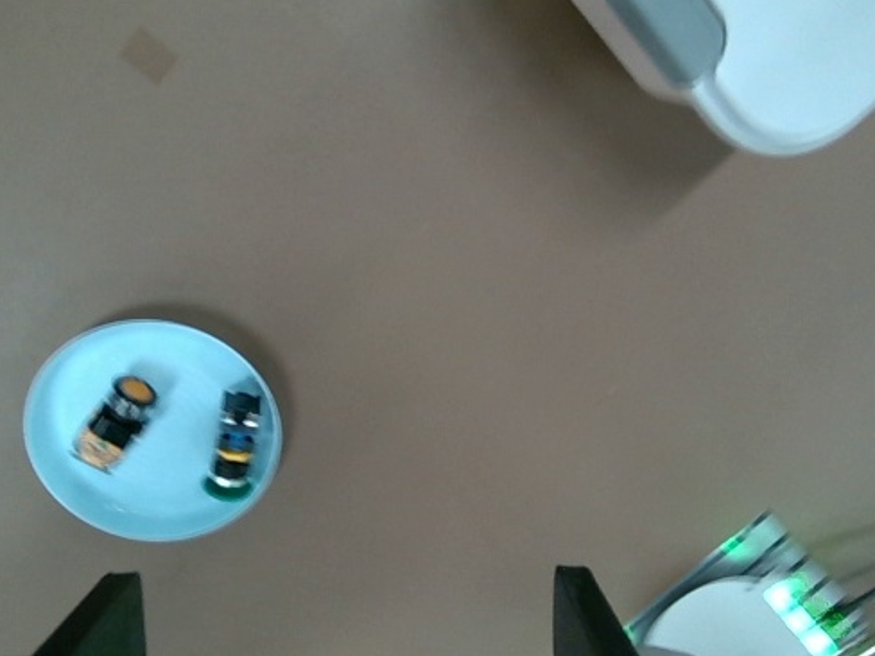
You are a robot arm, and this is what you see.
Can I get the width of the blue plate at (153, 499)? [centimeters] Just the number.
18.8
